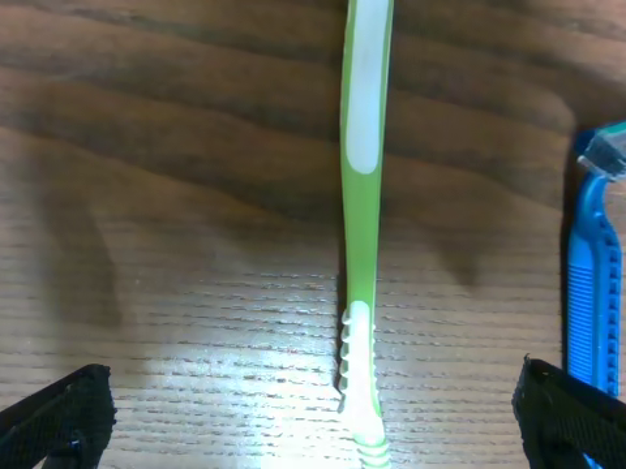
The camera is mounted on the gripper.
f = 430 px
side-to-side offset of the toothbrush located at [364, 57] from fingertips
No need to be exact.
Right by 14 mm.
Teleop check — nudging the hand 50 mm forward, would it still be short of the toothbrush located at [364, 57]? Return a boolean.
False
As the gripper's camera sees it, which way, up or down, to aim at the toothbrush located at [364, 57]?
Up.
